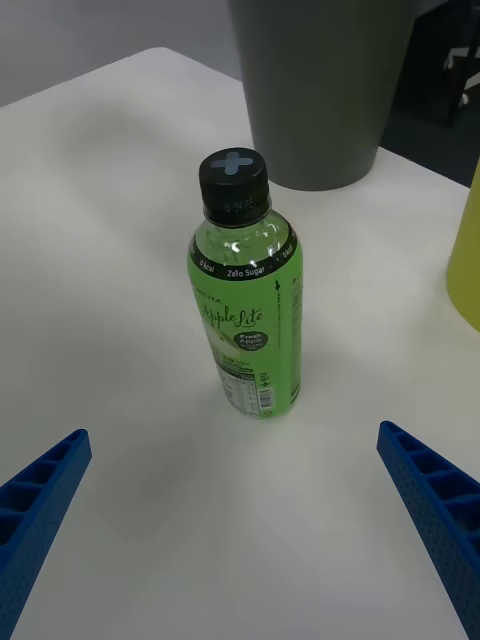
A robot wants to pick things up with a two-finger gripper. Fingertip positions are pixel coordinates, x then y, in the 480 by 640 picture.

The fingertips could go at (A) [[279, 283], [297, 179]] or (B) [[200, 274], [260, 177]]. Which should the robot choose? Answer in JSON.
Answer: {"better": "B", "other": "slips"}

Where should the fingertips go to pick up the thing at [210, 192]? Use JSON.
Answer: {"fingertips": [[159, 226], [316, 237]]}

